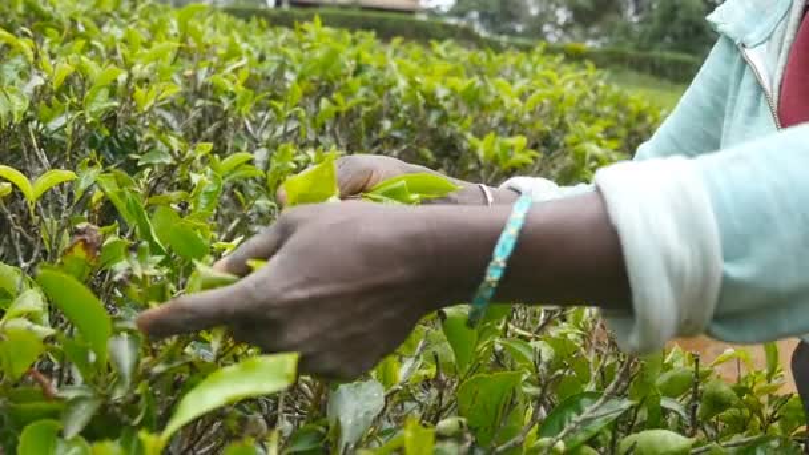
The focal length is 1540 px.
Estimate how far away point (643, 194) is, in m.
0.87
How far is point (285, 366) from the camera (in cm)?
81.4
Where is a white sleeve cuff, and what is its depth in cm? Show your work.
Location: (663, 250)
Endpoints: (655, 160), (669, 339)
Span in the image = sqrt((669 - 655)^2 + (339 - 160)^2) = 180 px
Actual span: about 10.2 cm
Distance from the camera = focal length * actual span / span in the image = 1540 * 10.2 / 180 = 87.3 cm
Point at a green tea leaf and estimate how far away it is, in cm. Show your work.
Location: (234, 387)
Endpoints: (160, 435), (297, 358)
Span in the image = sqrt((297 - 160)^2 + (435 - 358)^2) = 157 px
Actual span: about 8.4 cm
Distance from the camera = focal length * actual span / span in the image = 1540 * 8.4 / 157 = 82.4 cm
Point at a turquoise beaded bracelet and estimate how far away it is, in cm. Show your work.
Location: (499, 260)
Endpoints: (471, 326), (527, 194)
Span in the image = sqrt((527 - 471)^2 + (326 - 194)^2) = 143 px
Actual span: about 8.1 cm
Distance from the camera = focal length * actual span / span in the image = 1540 * 8.1 / 143 = 87.2 cm
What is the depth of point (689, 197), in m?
0.87
